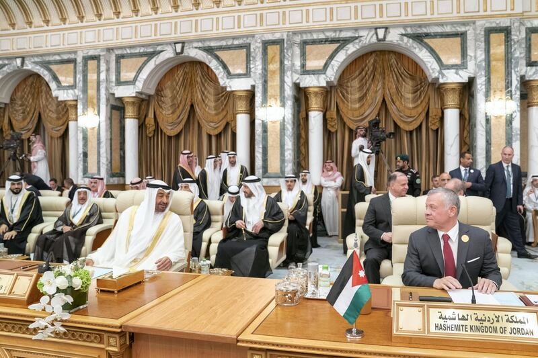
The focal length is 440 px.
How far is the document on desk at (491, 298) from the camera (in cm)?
205.5
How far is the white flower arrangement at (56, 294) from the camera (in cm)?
193.2
